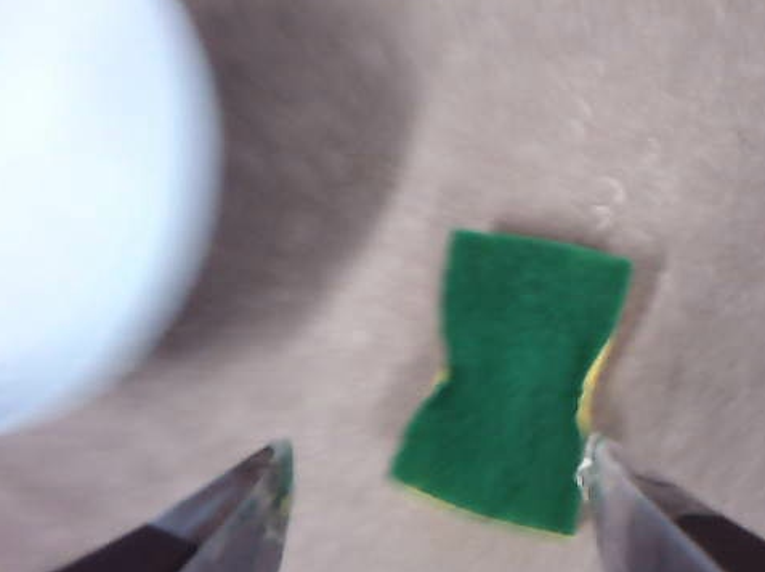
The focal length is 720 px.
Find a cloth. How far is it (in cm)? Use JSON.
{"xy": [518, 380], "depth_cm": 24.7}
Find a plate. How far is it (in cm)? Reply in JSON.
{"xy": [45, 178], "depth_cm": 33.1}
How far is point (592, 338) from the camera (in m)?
0.251
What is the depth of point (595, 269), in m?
0.250
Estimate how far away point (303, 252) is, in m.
0.318
